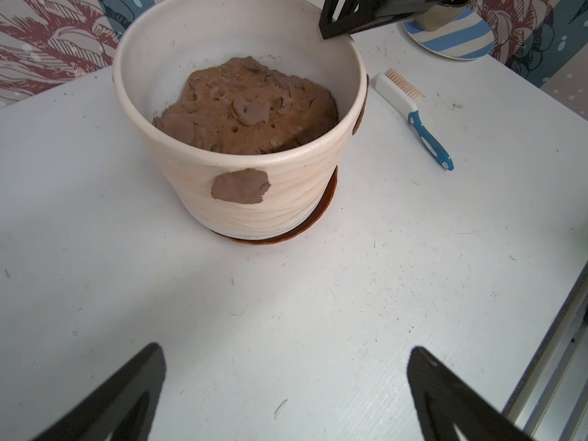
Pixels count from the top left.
What is the depth value of the brush at (421, 129)? (Unit: inches) Digits only.
15.8
Is the distance from the camera to point (322, 237) greater than the distance to the ceramic pot at (283, 202)?
Yes
Which of these is closer to the viewer: point (463, 78) or point (200, 128)?
point (200, 128)
How much distance separates the camera from point (57, 257)? (Unit: inches) Digits only.
11.3
depth of point (426, 154)
(Unit: inches) Digits only.
15.9
does point (551, 358) sit further than 28 inches away from the lens
No
Could you estimate how far point (36, 237) is from the camera? (Unit: inches) Digits only.
11.6
